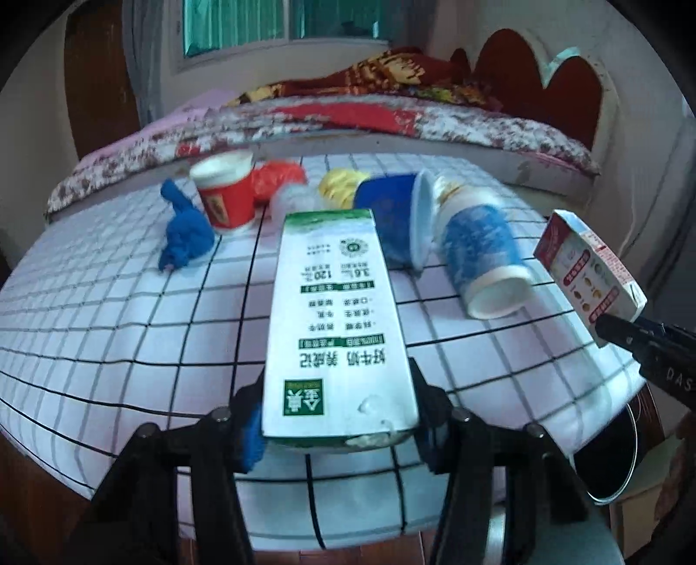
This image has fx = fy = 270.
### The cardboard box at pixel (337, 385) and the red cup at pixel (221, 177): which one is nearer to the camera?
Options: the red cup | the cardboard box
the cardboard box

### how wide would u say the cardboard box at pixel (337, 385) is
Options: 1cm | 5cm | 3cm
5cm

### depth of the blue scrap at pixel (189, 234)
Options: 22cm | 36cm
22cm

